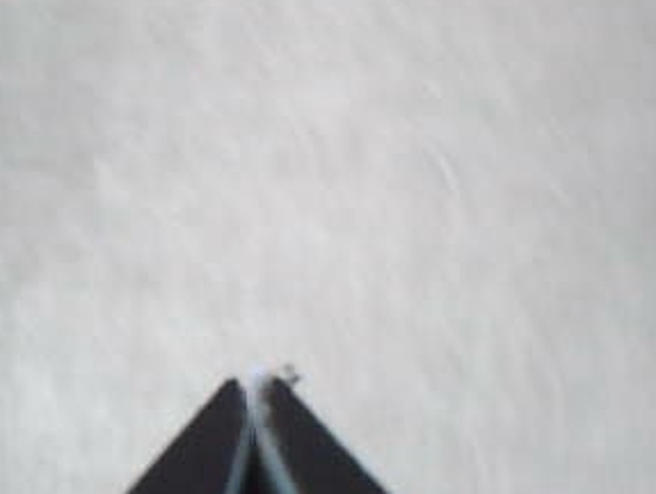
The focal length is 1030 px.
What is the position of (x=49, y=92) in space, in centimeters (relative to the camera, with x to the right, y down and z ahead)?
(-9.7, -5.4, 35.0)

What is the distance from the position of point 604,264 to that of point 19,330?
0.188 m

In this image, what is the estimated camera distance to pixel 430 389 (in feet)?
1.029

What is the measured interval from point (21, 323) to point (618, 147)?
0.199 meters

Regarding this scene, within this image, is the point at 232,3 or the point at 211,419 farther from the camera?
the point at 232,3

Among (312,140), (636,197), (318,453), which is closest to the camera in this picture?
(318,453)

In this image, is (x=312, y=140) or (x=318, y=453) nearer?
(x=318, y=453)

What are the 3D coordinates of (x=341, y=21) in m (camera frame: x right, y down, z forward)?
(0.005, -0.074, 0.335)

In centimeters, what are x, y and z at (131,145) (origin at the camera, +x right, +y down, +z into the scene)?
(-6.6, -3.4, 34.2)

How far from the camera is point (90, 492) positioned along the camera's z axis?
32.8 cm

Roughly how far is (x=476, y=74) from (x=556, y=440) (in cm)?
11.3

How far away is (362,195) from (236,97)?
54 millimetres

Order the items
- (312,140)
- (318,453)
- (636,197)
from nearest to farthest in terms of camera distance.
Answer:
(318,453) < (636,197) < (312,140)

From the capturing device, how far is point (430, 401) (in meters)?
0.313

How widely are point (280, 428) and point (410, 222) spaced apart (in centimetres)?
21.2

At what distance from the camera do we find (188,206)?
33.6 centimetres

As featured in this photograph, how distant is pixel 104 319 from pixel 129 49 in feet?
0.303

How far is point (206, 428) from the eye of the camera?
0.113 meters

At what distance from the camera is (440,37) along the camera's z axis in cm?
32.8

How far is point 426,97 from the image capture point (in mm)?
326

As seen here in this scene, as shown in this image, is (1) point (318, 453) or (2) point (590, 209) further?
(2) point (590, 209)

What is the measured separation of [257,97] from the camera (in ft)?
1.104

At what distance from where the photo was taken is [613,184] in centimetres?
31.1
